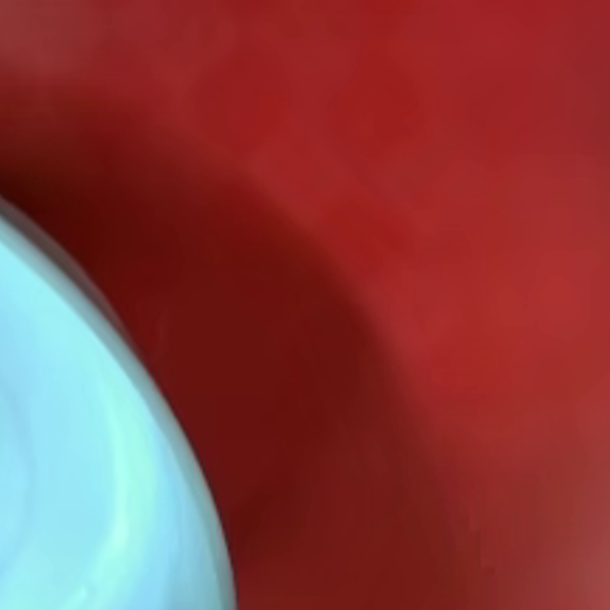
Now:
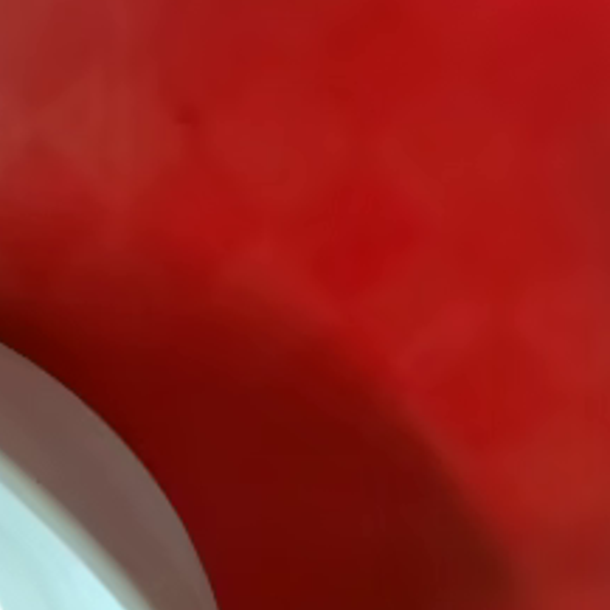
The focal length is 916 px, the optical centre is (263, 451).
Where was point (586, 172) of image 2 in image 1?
[420, 186]
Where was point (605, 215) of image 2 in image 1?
[436, 218]
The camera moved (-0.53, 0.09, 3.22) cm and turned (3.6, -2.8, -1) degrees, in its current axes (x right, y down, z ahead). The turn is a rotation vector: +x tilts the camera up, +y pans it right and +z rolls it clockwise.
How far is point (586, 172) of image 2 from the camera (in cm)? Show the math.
Same point in image 1: (420, 186)
Lens distortion: small
With the camera's turn undone = (420, 186) rotated by (-3.6, 2.8, 1) degrees = (468, 248)
Disparity in x = 468 - 586 = -118 px
Pixels from centre = 468 - 263 = 205 px
Depth = (focal length × move right - pixels from centre × move ahead) / disparity = (916 × (-0.53) - 205 × 3.22) / (-118) = (-485.48 - 660.1) / (-118) = -1145.58 / (-118) = 9.7 cm
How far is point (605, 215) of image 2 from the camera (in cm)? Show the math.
Same point in image 1: (436, 218)
Lens distortion: small
With the camera's turn undone = (436, 218) rotated by (-3.6, 2.8, 1) degrees = (484, 280)
Disparity in x = 484 - 605 = -121 px
Pixels from centre = 484 - 263 = 221 px
Depth = (focal length × move right - pixels from centre × move ahead) / disparity = (916 × (-0.53) - 221 × 3.22) / (-121) = (-485.48 - 711.62) / (-121) = -1197.1 / (-121) = 9.9 cm
